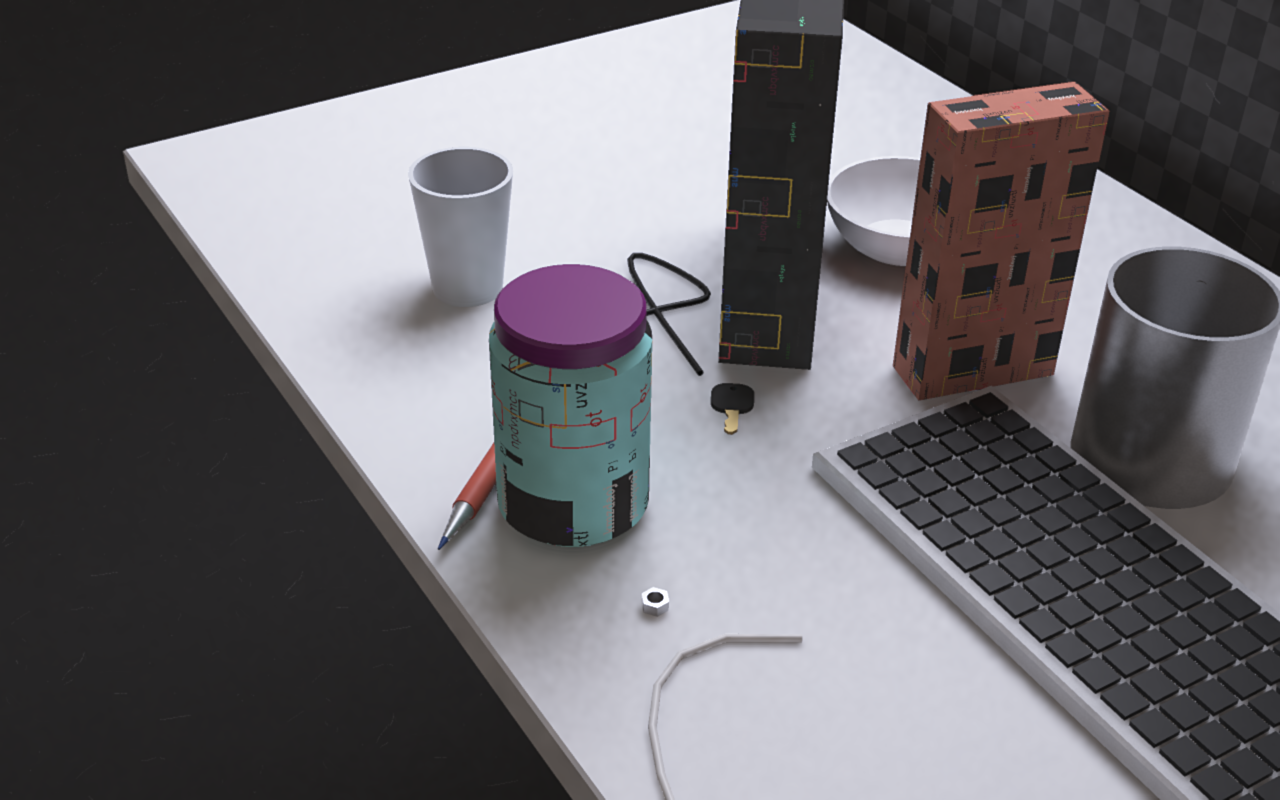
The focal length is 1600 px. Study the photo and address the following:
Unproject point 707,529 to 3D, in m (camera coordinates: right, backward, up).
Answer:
(0.037, -0.867, -0.070)

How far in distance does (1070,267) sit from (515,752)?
36.64 inches

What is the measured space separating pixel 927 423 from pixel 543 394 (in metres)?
0.248

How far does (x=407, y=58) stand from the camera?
2.971 m

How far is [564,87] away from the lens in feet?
4.229

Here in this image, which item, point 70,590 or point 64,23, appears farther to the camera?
point 64,23

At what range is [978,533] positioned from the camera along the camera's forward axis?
0.843 metres

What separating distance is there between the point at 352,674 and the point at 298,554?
0.693 feet

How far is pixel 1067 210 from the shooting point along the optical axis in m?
0.908

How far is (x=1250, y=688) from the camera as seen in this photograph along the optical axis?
29.79 inches

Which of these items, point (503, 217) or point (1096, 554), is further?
point (503, 217)

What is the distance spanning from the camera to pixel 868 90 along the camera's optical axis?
50.86 inches

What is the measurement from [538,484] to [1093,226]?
506mm

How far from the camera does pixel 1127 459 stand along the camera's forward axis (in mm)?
876

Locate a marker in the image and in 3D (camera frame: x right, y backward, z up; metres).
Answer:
(471, 496), at (-0.091, -0.866, -0.052)

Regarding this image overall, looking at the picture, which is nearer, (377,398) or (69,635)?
(377,398)

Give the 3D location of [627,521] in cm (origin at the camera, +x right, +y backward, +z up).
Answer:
(-0.7, -85.2, -6.5)

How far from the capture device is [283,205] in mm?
1135
